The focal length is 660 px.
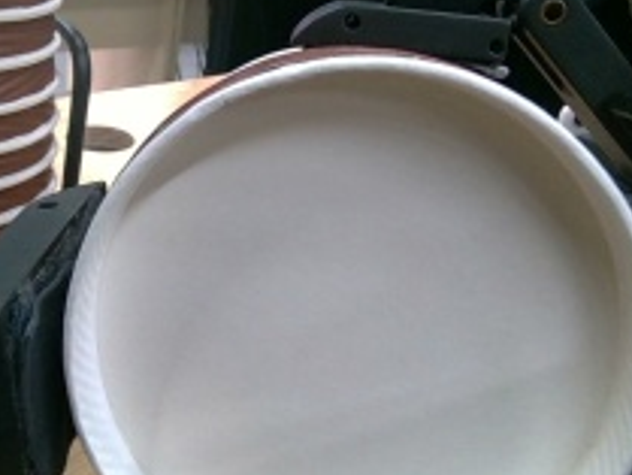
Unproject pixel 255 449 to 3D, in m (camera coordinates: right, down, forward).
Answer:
(-0.008, 0.028, 0.087)

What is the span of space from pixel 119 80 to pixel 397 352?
87.68 inches

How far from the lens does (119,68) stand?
6.948 feet

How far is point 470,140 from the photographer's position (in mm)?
83

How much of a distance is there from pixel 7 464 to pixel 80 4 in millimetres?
1865

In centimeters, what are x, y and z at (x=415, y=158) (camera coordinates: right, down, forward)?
(1.3, -1.0, 8.4)

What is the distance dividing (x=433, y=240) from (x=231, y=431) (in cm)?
3.7

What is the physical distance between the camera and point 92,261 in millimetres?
81

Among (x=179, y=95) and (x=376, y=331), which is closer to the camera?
(x=376, y=331)

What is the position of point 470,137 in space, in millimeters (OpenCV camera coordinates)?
(19, -13, 83)

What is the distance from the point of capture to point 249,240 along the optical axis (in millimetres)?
85

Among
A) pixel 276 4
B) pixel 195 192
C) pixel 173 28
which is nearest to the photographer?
pixel 195 192

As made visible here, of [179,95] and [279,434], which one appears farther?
[179,95]

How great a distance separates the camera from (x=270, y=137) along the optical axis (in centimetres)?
8.3

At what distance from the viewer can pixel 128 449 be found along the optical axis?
0.083 m

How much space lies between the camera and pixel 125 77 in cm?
211.6

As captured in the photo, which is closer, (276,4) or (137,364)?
(137,364)

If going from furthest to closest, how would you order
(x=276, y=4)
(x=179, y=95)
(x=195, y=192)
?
(x=276, y=4)
(x=179, y=95)
(x=195, y=192)

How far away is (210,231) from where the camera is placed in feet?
0.277

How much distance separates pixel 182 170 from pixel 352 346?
0.104 ft

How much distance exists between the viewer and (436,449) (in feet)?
0.287

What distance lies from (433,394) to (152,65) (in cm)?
208.0

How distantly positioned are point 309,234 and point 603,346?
0.040 meters
